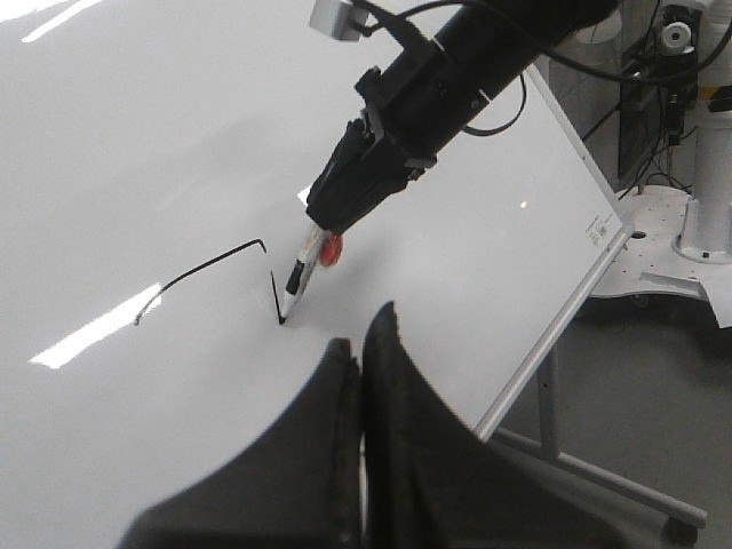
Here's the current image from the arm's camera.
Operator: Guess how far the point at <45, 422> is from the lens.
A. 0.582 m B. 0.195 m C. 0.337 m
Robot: C
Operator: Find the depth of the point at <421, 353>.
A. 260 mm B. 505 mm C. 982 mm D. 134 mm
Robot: B
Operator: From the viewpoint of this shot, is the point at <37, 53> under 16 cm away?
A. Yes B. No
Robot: B
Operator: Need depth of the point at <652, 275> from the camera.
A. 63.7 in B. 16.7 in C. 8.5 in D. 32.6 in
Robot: A
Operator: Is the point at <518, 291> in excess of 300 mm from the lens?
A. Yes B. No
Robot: A
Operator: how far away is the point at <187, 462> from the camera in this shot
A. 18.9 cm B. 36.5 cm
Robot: B
